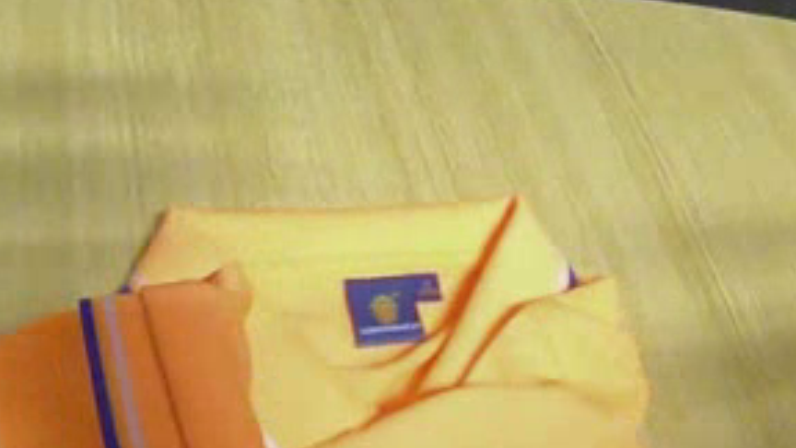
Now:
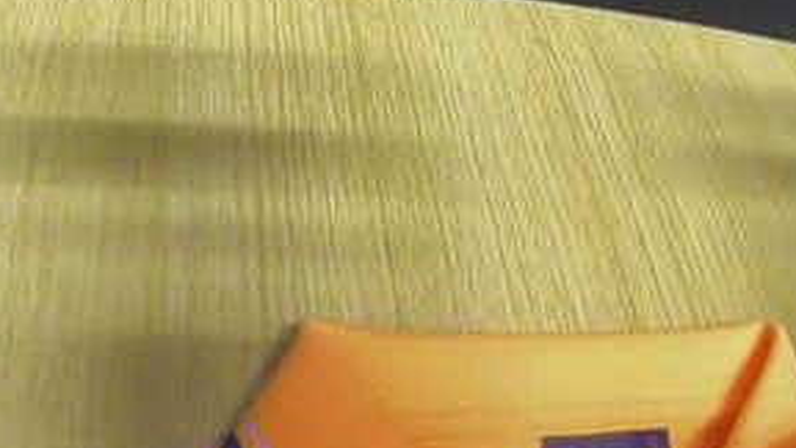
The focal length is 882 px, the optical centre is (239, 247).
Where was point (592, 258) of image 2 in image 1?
[423, 160]
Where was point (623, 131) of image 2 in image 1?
[442, 66]
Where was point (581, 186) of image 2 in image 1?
[410, 108]
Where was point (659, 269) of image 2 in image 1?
[478, 166]
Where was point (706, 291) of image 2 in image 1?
[519, 181]
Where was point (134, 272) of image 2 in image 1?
[74, 190]
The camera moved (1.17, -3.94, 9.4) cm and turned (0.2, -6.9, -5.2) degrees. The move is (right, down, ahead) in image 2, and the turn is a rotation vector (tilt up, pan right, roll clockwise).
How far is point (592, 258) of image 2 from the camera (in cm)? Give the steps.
In image 1: (423, 160)
Lens distortion: too large to triangulate
Estimated depth ≈ 30.3 cm
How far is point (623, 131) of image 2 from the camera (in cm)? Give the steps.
In image 1: (442, 66)
Lens distortion: too large to triangulate
Estimated depth ≈ 33.3 cm
